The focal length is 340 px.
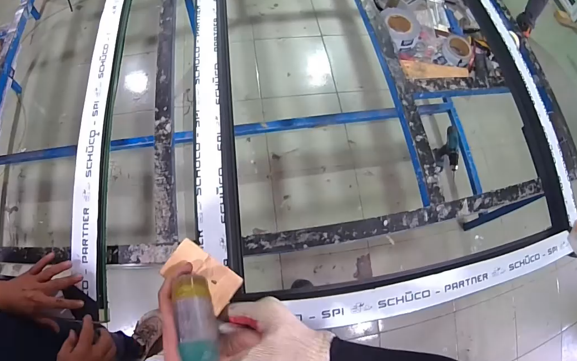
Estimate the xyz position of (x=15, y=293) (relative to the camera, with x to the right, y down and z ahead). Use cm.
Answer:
(-50.6, 23.6, 47.2)

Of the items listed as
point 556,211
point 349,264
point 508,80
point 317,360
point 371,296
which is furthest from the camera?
point 349,264

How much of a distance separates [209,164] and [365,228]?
35.2 centimetres

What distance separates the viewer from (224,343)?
0.31m

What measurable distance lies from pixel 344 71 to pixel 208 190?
138.8cm

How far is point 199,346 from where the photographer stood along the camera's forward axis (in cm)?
26.7

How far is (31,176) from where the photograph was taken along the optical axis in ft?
4.74

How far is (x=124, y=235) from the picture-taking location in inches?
56.97

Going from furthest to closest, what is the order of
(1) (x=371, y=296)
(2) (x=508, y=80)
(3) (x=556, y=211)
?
(2) (x=508, y=80), (3) (x=556, y=211), (1) (x=371, y=296)

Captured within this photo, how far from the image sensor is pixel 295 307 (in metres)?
0.60

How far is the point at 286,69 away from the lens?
1788mm

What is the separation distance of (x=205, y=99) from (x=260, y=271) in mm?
938

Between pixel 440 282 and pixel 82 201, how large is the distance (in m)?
0.77

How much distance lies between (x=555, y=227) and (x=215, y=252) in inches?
35.35

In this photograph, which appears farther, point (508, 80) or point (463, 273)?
point (508, 80)

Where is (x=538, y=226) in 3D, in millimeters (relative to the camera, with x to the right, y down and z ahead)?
(1549, 323, 1682)

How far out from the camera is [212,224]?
643mm

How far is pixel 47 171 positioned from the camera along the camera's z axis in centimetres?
147.1

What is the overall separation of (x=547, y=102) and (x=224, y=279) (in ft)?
3.75

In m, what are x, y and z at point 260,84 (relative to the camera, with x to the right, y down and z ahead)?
(-0.145, -0.503, 1.757)

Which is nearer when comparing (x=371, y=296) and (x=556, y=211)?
(x=371, y=296)

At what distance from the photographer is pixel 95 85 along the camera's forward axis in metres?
0.71
